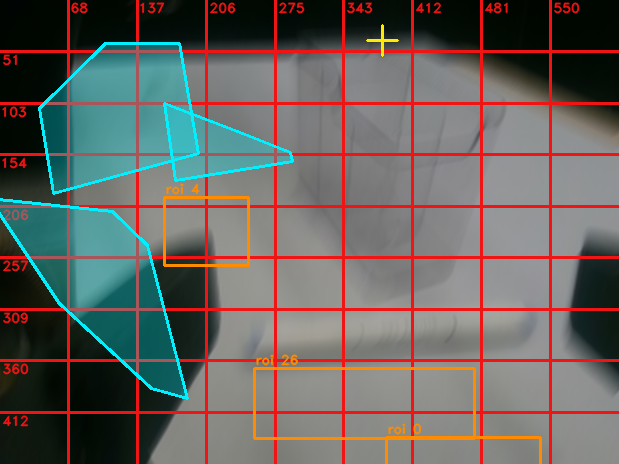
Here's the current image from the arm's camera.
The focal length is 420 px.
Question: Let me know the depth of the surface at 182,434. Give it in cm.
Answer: around 17.2 centimeters

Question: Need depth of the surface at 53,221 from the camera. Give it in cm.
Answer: around 135.0 centimeters

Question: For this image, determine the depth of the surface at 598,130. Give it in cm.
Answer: around 47.7 centimeters

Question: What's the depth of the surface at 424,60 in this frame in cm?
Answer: around 59.3 centimeters

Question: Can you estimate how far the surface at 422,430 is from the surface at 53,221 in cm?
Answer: around 144.1 centimeters

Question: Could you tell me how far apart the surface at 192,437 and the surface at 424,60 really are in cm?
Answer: around 57.6 centimeters

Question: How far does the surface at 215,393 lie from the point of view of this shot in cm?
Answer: around 18.6 centimeters

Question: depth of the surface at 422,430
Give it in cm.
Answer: around 17.3 centimeters

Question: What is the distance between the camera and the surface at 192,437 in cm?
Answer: around 17.1 centimeters

